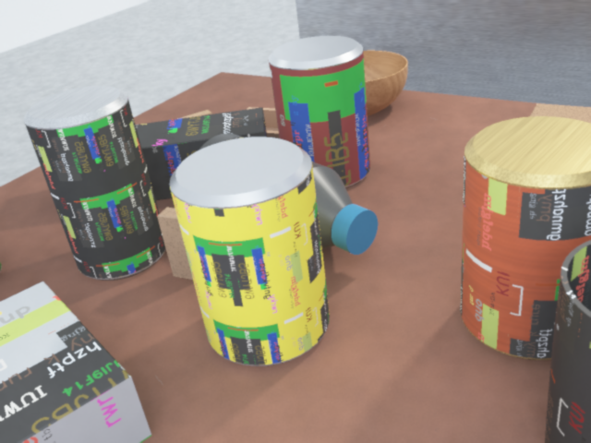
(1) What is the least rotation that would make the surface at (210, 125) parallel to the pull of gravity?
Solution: Roughly 90°
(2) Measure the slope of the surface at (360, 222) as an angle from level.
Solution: Roughly 90°
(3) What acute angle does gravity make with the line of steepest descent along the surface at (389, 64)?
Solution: Roughly 9°
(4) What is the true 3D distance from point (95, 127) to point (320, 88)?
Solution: Roughly 16.7 centimetres
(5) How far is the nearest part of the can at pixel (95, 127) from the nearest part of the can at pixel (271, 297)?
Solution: Roughly 7.6 centimetres
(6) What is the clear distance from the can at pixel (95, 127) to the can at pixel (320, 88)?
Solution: Roughly 11.6 centimetres
